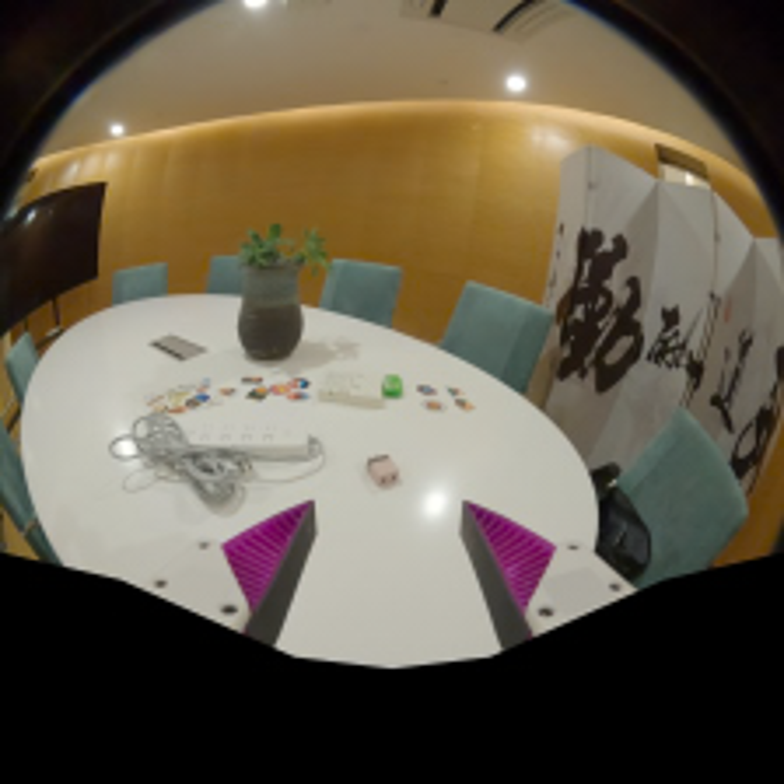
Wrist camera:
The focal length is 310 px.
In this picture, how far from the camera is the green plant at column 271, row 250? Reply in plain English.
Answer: 0.690 m, roughly.
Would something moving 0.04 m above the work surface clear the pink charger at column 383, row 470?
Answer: Yes.
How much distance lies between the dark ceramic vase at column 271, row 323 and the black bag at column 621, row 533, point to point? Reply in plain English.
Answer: Best guess: 1.038 m.
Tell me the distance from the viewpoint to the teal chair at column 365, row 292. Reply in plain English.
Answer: I'd say 1.663 m.
